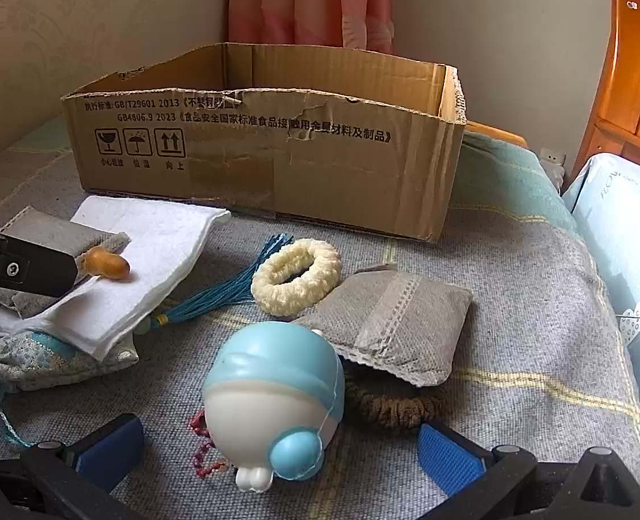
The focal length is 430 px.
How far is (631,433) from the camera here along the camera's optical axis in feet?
0.488

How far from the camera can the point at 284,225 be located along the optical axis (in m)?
0.253

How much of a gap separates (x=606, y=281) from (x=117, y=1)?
99.0 cm

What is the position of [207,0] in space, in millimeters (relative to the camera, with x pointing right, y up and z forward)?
(-207, 531, 720)

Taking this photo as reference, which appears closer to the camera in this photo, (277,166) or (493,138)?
(277,166)

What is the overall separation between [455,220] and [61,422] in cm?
25.1

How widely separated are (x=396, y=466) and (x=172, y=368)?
0.097 m

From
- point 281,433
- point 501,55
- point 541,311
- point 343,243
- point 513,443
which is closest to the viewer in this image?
point 281,433

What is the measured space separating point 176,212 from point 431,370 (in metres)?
0.141

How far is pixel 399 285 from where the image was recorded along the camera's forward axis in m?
0.186

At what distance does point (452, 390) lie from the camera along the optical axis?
0.164 m

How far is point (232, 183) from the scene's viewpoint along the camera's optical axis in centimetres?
24.6

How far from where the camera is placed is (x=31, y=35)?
0.366 meters

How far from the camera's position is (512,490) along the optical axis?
73mm

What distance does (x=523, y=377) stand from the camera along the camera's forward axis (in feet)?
0.551

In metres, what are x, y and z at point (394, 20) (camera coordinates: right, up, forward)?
(0.222, 0.689, 1.063)

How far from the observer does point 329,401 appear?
12.0cm

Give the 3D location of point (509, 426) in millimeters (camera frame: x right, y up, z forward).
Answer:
(76, -63, 147)

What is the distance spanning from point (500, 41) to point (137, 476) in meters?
1.278

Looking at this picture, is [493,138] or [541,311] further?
[493,138]

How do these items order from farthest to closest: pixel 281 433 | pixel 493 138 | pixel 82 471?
pixel 493 138, pixel 281 433, pixel 82 471

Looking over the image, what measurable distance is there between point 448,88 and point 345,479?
32.9 centimetres

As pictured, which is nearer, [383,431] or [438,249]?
[383,431]
